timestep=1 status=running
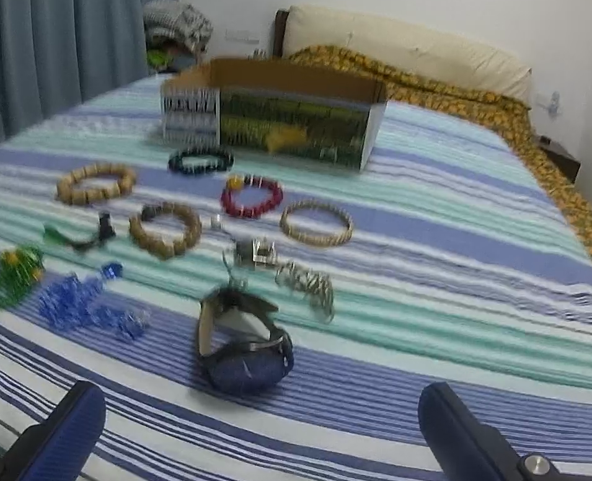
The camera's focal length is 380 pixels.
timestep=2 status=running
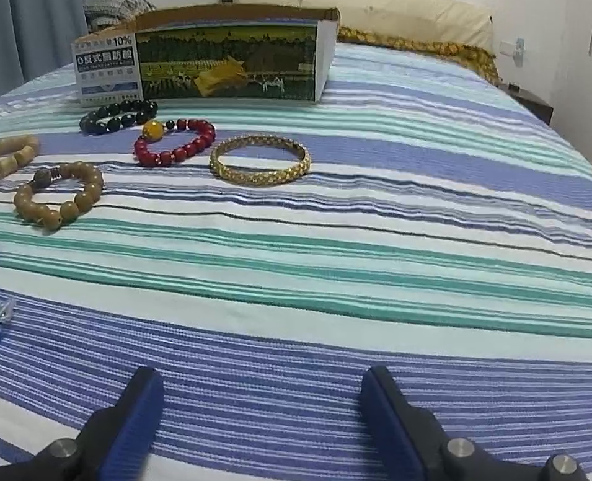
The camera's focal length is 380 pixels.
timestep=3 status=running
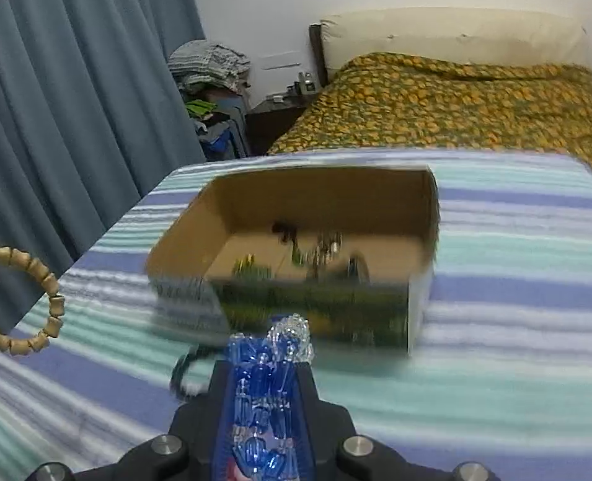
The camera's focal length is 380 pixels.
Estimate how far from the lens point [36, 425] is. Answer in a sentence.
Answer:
From the viewpoint of this photo, point [36, 425] is 31.1 centimetres away.
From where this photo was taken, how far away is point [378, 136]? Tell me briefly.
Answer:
Along the camera's viewing axis, point [378, 136] is 159.5 centimetres out.
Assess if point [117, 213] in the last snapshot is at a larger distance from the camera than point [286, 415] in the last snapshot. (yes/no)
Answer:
yes
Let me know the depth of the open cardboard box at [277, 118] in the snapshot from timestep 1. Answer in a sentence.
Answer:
Looking through the camera, the open cardboard box at [277, 118] in the snapshot from timestep 1 is about 44.5 centimetres away.
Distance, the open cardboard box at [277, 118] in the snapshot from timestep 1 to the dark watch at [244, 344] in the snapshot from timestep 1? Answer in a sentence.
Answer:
The actual distance between the open cardboard box at [277, 118] in the snapshot from timestep 1 and the dark watch at [244, 344] in the snapshot from timestep 1 is close to 33.1 centimetres.
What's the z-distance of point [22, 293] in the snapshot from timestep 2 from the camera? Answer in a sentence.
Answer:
The estimated depth of point [22, 293] in the snapshot from timestep 2 from the camera is 14.1 centimetres.
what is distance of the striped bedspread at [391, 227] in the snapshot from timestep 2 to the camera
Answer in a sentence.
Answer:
Relative to the camera, the striped bedspread at [391, 227] in the snapshot from timestep 2 sits at a depth of 19.4 centimetres.
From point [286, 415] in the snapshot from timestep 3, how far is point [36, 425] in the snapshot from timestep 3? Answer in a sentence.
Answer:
The Euclidean distance from point [286, 415] in the snapshot from timestep 3 to point [36, 425] in the snapshot from timestep 3 measures 37.9 centimetres.
